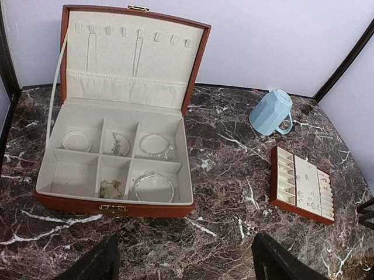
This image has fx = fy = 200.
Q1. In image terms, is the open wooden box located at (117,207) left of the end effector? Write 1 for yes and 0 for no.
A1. 1

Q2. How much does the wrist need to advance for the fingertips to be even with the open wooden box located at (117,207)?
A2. 13 cm

